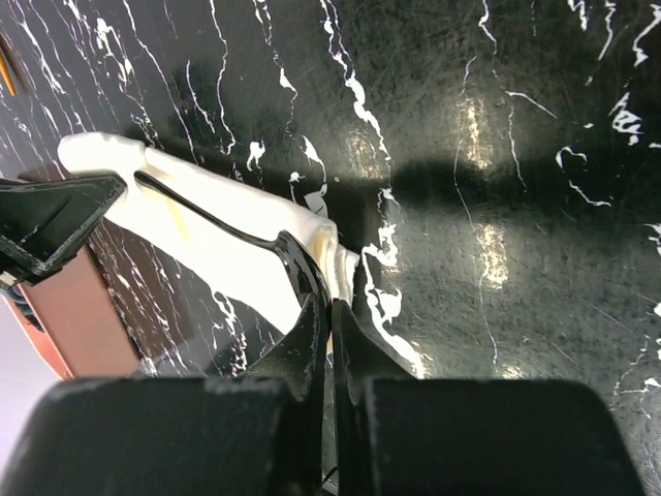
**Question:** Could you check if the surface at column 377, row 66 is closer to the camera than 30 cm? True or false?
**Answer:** True

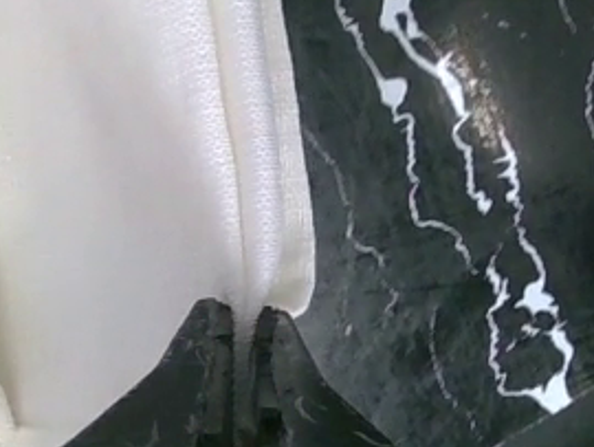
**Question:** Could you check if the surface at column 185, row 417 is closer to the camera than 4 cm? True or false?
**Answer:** False

